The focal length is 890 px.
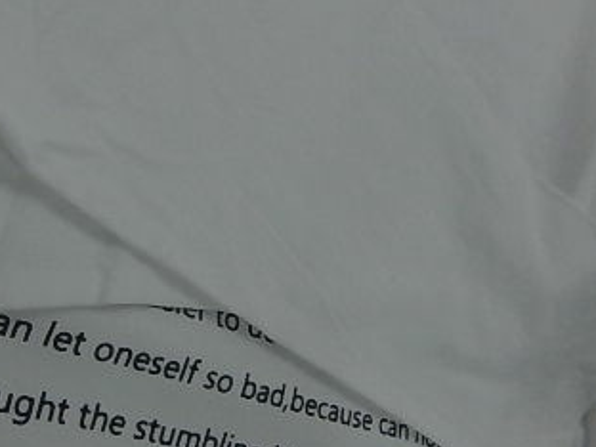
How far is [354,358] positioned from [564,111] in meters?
0.197

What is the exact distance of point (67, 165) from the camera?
0.285m

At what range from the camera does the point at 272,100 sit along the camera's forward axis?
0.345 metres

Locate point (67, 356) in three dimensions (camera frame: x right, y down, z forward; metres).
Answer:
(-0.075, 0.043, 0.284)

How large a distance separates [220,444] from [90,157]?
0.378 feet

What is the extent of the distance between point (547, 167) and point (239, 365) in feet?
0.704

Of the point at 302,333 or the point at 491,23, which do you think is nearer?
the point at 302,333

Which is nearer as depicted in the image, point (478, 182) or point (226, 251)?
point (226, 251)

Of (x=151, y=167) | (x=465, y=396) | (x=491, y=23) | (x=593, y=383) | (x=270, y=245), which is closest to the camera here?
(x=151, y=167)

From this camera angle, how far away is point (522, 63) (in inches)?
17.94

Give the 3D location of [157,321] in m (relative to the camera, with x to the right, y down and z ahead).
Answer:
(-0.049, 0.034, 0.307)

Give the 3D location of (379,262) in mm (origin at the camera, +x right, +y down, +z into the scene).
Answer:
(34, 17, 379)

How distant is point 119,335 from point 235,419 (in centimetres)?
6.0

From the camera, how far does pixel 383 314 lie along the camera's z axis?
0.379m

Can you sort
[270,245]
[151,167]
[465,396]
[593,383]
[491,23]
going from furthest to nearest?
[593,383], [491,23], [465,396], [270,245], [151,167]

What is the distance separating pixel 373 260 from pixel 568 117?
16.6cm

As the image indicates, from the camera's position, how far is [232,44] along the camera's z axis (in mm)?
333

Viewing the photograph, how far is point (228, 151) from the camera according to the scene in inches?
12.96

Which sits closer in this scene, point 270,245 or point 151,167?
point 151,167

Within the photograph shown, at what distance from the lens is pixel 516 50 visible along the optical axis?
1.489 feet

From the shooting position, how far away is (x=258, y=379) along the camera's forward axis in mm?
336

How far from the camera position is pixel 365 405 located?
0.372 m

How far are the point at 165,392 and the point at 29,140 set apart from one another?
0.100 m
